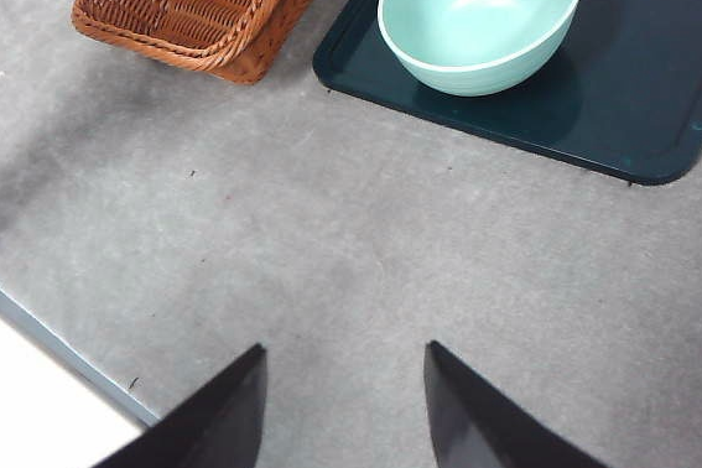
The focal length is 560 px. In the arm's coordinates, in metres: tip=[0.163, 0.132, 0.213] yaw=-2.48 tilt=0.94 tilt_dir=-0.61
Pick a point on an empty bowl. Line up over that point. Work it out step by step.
Empty bowl: pixel (481, 8)
Spot straight below the gripper: (486, 464)
Gap right in the picture ≈ 0.034 m
Gap up in the picture ≈ 0.289 m
Picture right, in the arm's axes = (cos(yaw), sin(yaw)) = (cos(-2.48), sin(-2.48)) = (-0.789, -0.614)
Picture up, in the arm's axes = (-sin(yaw), cos(yaw)) = (0.614, -0.789)
Move = gap right × picture right + gap up × picture up = 0.034 × (-0.789, -0.614) + 0.289 × (0.614, -0.789) = (0.151, -0.249) m
Goal = tip + move = (0.163, 0.132) + (0.151, -0.249) = (0.314, -0.117) m
Length of the move = √(0.151² + (-0.249)²) = 0.291 m
Lined up before moving (within 0.02 m)? 0.291 ≥ 0.02, so no
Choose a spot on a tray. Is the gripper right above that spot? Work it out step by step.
Tray: pixel (630, 92)
Spot straight below the gripper: (486, 464)
Gap right in the picture ≈ 0.110 m
Gap up in the picture ≈ 0.202 m
Picture right, in the arm's axes = (cos(yaw), sin(yaw)) = (cos(-2.48), sin(-2.48)) = (-0.789, -0.614)
Picture up, in the arm's axes = (-sin(yaw), cos(yaw)) = (0.614, -0.789)
Move = gap right × picture right + gap up × picture up = 0.110 × (-0.789, -0.614) + 0.202 × (0.614, -0.789) = (0.037, -0.227) m
Goal = tip + move = (0.163, 0.132) + (0.037, -0.227) = (0.200, -0.095) m
Length of the move = √(0.037² + (-0.227)²) = 0.230 m
Lined up (within 0.02 m)? 0.230 ≥ 0.02, so no
